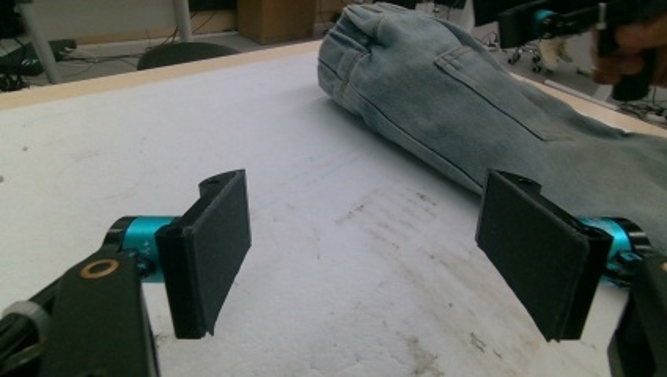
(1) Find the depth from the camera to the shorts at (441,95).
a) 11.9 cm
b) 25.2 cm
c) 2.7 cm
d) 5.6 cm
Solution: b) 25.2 cm
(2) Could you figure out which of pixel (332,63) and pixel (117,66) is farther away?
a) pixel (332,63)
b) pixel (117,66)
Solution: b) pixel (117,66)
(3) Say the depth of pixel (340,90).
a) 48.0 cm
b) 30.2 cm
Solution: b) 30.2 cm
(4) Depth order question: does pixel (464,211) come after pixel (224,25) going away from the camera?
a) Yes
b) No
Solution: b) No
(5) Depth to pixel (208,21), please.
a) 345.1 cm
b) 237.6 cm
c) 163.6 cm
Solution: b) 237.6 cm
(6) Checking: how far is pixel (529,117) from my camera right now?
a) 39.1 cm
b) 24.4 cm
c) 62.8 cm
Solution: b) 24.4 cm
